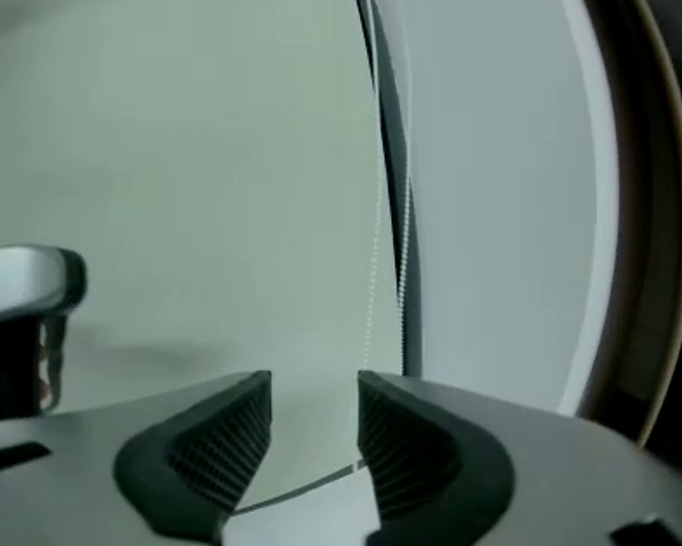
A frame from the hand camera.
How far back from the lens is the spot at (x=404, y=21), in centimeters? About 28.6 cm
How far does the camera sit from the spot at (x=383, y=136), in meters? About 0.385 m
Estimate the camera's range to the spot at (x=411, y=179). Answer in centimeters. About 39.9 cm
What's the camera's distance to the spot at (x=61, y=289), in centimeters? About 6.9 cm
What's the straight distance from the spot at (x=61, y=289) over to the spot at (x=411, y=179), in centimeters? About 42.6 cm
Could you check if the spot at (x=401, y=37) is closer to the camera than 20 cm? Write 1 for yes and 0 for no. 0
